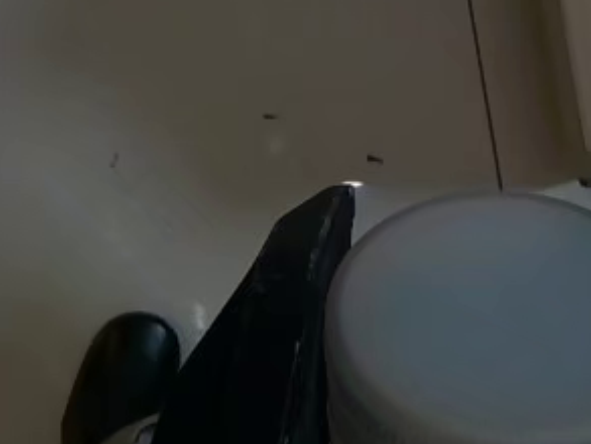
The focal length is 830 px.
- Quick one: the surface at [406, 299] nearer the lens than the surface at [122, 166]?
1) Yes
2) No
- 1) Yes
- Quick one: the surface at [561, 374] nearer the lens than the surface at [154, 144]?
1) No
2) Yes
- 2) Yes
- Quick one: the surface at [279, 237] nearer the lens than the surface at [573, 148]?
1) Yes
2) No
- 1) Yes
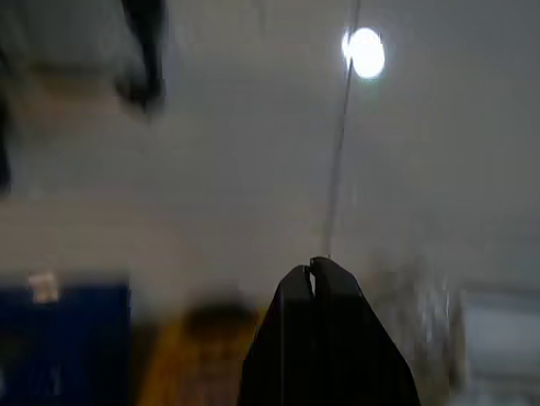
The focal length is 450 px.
- Quick one: the surface at [296, 282] nearer the lens than the surface at [252, 30]?
1) No
2) Yes
- 2) Yes
- Quick one: the surface at [314, 171] nearer the lens than the surface at [164, 404]?
1) No
2) Yes
- 1) No
- Quick one: the surface at [352, 206] nearer the lens than the surface at [148, 35]?
1) No
2) Yes
- 1) No
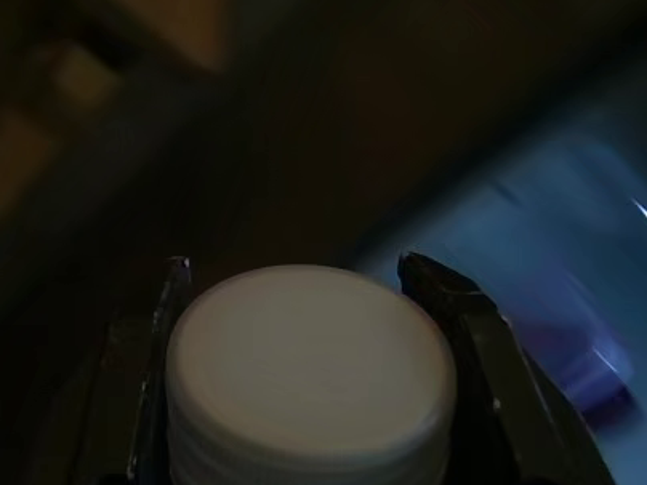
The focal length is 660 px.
- Quick one: the surface at [7, 276] nearer the lens than the surface at [438, 380]?
1) Yes
2) No
- 2) No
- Quick one: the surface at [53, 284] nearer the lens than the surface at [263, 312]?
1) Yes
2) No
- 2) No
- Quick one: the surface at [588, 471] nearer the lens than the surface at [0, 292]?
1) No
2) Yes
- 2) Yes
